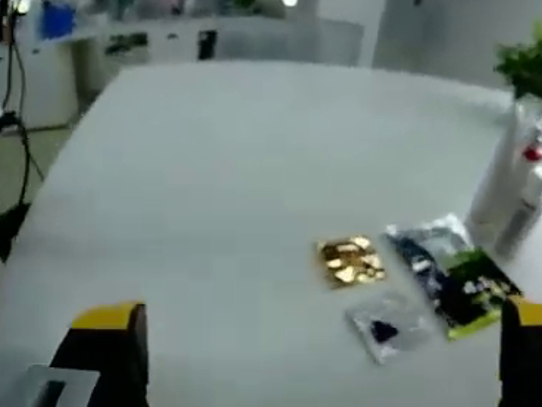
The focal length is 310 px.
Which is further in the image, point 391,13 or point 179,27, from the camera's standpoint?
point 391,13

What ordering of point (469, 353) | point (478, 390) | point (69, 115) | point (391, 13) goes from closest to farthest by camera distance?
point (478, 390) < point (469, 353) < point (69, 115) < point (391, 13)

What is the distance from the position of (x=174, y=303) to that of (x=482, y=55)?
2.910m

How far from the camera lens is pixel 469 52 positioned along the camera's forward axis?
212.8 centimetres

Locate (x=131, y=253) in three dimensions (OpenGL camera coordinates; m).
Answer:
(-0.147, -0.054, -0.301)

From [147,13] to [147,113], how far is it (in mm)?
3120

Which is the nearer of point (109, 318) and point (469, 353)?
point (109, 318)

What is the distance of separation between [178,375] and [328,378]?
114 millimetres

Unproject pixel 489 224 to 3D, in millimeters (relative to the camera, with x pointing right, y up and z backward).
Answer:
(273, -33, -324)

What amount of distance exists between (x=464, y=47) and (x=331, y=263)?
113.28 inches

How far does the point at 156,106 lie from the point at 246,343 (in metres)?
0.558

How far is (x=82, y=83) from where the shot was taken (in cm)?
232.9

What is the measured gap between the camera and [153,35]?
6.247 ft

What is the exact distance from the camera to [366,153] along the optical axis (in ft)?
1.699

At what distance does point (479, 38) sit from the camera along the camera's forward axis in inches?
78.08

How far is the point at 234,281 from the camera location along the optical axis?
288mm

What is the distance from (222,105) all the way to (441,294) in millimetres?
563

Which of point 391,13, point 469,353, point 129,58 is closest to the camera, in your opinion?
point 469,353

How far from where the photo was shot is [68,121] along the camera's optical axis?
2104 mm

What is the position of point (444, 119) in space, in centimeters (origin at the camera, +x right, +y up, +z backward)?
(46.7, 22.2, -72.9)

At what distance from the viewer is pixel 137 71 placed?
2.884 ft

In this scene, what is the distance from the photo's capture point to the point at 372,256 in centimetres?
32.1

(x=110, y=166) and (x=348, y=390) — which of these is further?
(x=110, y=166)
